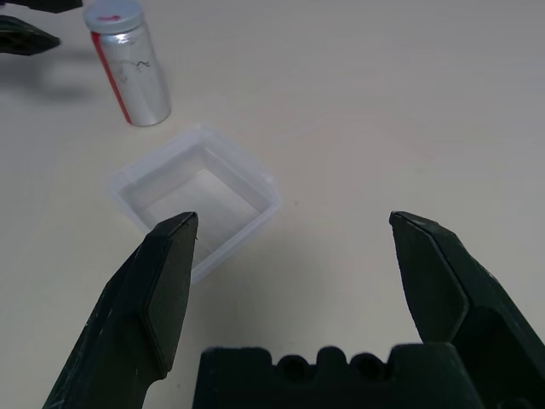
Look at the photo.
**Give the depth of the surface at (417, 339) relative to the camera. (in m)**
0.241 meters

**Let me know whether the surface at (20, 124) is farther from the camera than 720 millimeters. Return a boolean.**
false

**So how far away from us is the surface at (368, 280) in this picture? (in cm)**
26.9 centimeters

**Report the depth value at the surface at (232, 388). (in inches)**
2.2 inches

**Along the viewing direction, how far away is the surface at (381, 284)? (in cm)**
26.7 centimeters

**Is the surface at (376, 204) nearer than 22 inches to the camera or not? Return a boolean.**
true

